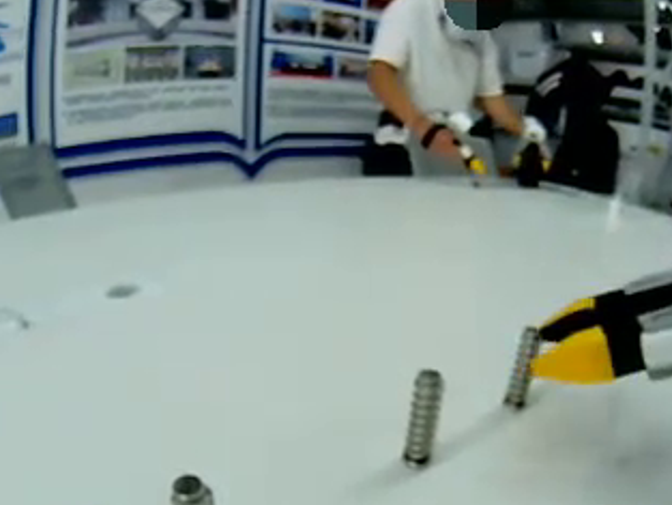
Q1. Seen from the camera, which is farther off, the standing person at (434,50) or the surface at (475,396)? Format: JSON
A1. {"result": "standing person at (434,50)"}

Q2. Check whether the distance from the camera to the surface at (114,112) is below 80 centimeters. Format: JSON
A2. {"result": false}

Q3. What's the camera's distance to the surface at (492,250)? [centimeters] Format: JSON
A3. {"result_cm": 65}

Q4. Give the depth of the surface at (80,332) relative to the camera. [centimeters] Format: JSON
A4. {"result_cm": 36}

Q5. Say the depth of the surface at (63,409). [centimeters] Format: JSON
A5. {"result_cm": 25}

Q6. Has the surface at (303,140) got more than 100 centimeters of space between it and the camera? Format: JSON
A6. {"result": true}

Q7. For the log: distance between the surface at (63,409) and the standing person at (434,50)? [centimeters] Format: JSON
A7. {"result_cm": 153}

